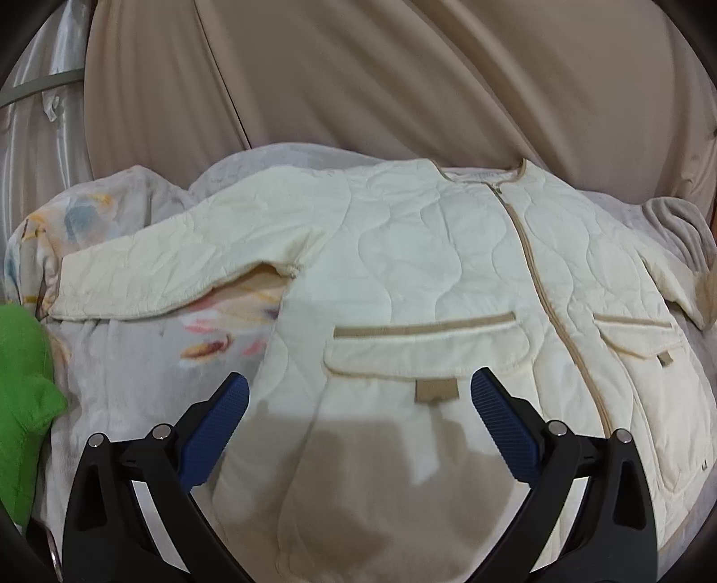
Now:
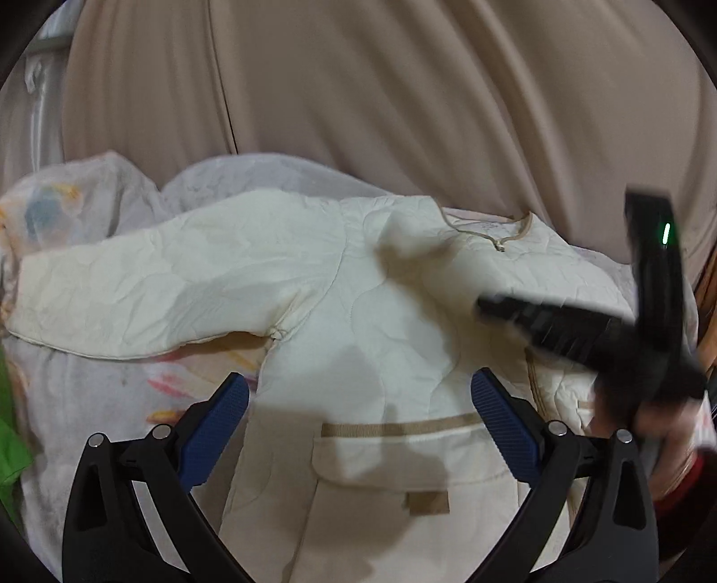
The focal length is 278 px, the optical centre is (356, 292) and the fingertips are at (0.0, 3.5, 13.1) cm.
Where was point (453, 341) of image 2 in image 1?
[456, 261]
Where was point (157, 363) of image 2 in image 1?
[192, 312]
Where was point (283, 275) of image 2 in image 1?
[297, 223]
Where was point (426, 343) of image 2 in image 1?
[429, 263]
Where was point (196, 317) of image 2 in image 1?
[226, 264]
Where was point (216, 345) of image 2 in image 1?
[244, 289]
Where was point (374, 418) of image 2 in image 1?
[383, 321]
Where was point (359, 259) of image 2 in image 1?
[364, 207]
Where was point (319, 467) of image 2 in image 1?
[332, 361]
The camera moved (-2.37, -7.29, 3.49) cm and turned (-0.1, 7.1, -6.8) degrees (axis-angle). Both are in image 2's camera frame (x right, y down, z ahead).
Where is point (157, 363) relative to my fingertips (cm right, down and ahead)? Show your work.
In image 1: (192, 312)
Lens distortion: too large to triangulate
Depth ≈ 21.9 cm
Right of the camera ≈ -20.1 cm
Down from the camera ≈ 7.1 cm
From the fingertips = (right, down, depth) − fingertips = (-20.1, 7.1, 21.9) − (0.0, 3.5, 13.1) = (-20.1, 3.6, 8.8) cm
Is that point where the fingertips would close? no
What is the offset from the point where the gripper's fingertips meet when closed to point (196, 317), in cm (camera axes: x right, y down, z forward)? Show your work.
In image 1: (226, 264)
Lens distortion: too large to triangulate
Depth ≈ 21.7 cm
Right of the camera ≈ -14.3 cm
Down from the camera ≈ 2.3 cm
From the fingertips = (right, down, depth) − fingertips = (-14.3, 2.3, 21.7) − (0.0, 3.5, 13.1) = (-14.3, -1.2, 8.6) cm
Is that point where the fingertips would close? no
